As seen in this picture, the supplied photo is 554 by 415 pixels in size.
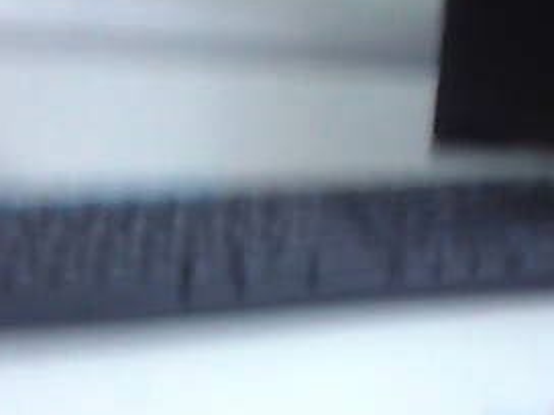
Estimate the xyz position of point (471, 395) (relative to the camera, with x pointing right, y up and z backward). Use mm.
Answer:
(81, -79, -378)

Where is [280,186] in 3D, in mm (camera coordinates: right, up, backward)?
(2, 13, -554)

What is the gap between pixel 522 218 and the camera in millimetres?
500

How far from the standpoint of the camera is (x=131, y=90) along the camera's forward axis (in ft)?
1.94

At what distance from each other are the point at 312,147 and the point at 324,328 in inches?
7.87

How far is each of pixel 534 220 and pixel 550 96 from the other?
0.349ft

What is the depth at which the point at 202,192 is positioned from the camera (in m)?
0.53

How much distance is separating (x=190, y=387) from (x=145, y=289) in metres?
0.06

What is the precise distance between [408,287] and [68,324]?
14.9 cm

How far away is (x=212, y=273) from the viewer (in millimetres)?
430

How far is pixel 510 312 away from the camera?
1.467 feet

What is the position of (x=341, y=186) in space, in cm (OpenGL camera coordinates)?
(3.9, 1.3, -56.9)

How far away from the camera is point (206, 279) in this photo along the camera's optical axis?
42.4 centimetres

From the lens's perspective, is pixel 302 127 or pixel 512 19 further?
pixel 302 127

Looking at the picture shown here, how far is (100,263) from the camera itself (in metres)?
0.44

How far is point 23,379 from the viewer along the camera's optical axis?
1.269 feet

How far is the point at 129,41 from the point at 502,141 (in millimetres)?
267

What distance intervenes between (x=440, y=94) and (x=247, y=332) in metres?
0.14

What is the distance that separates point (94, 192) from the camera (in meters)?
0.53
